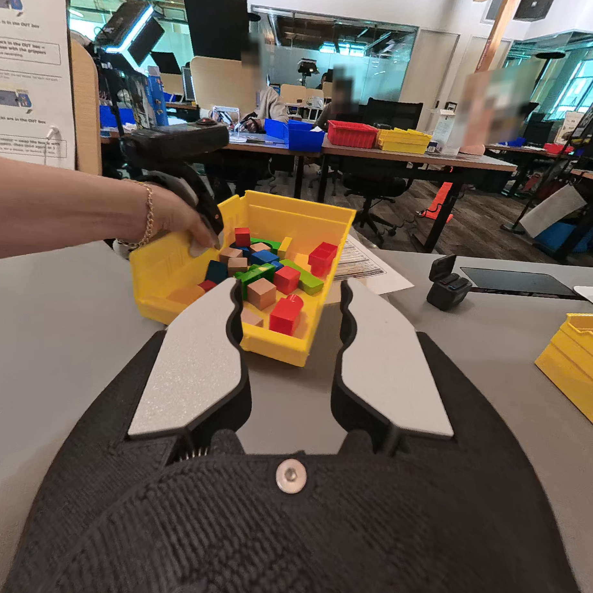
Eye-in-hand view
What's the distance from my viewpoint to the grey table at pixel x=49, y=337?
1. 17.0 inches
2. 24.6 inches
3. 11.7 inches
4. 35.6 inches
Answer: 3
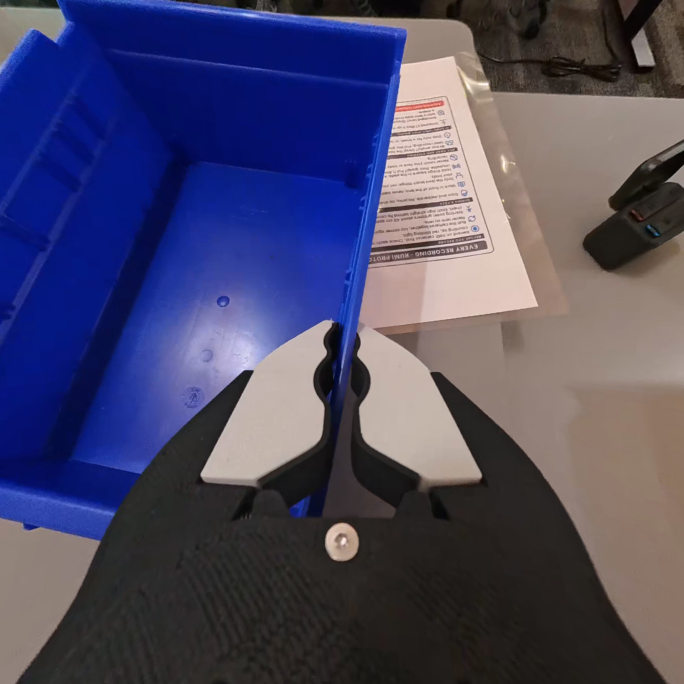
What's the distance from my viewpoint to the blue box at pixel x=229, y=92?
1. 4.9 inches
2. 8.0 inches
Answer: 2
